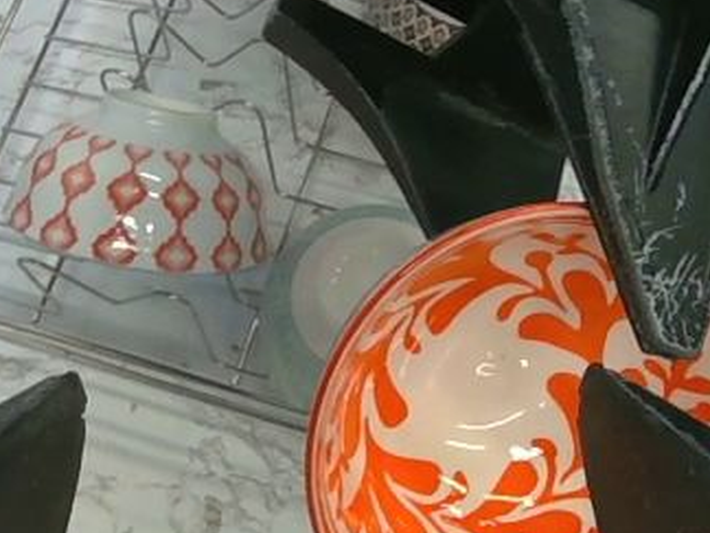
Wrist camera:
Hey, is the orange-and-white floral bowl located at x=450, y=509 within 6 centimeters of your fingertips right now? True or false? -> False.
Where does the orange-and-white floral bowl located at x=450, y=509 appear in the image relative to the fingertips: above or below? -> Below.
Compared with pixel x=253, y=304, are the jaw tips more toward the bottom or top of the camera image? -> Bottom.
